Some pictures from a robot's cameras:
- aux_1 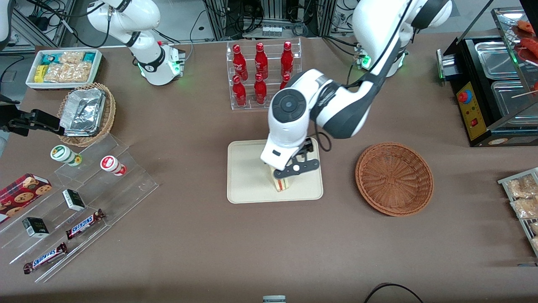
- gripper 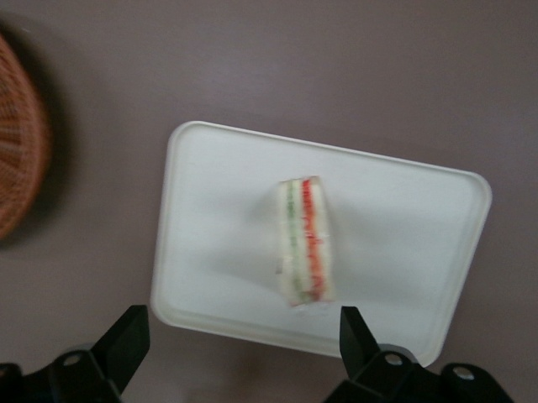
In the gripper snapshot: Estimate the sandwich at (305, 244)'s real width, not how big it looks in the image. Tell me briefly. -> That'd be about 0.056 m.
